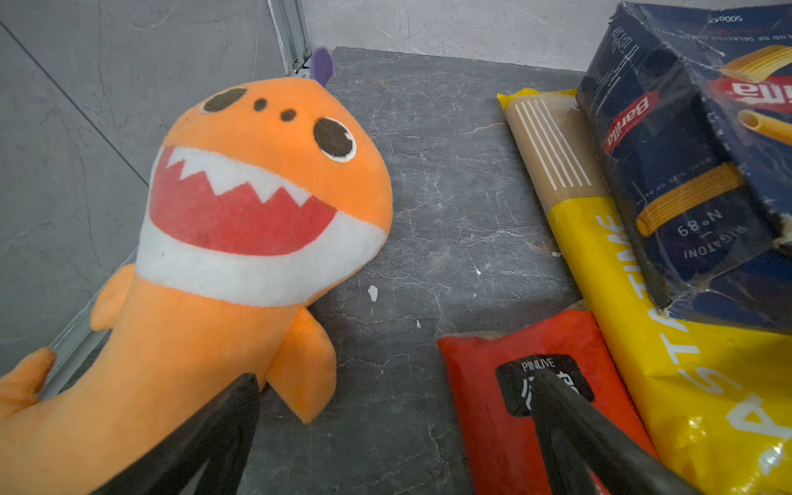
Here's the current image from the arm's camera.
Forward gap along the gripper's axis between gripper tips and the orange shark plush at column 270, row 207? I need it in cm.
Approx. 4.3 cm.

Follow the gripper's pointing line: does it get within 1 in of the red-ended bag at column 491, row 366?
no

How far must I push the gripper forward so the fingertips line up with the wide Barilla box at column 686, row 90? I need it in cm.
8.6 cm forward.

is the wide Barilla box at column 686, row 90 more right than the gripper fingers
yes

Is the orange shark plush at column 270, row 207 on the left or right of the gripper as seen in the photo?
I'm going with left.

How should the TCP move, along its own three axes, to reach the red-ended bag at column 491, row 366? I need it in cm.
Move the gripper 4.6 cm right, 2.2 cm down and 2.8 cm forward.

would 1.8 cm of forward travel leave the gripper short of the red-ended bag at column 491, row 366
yes

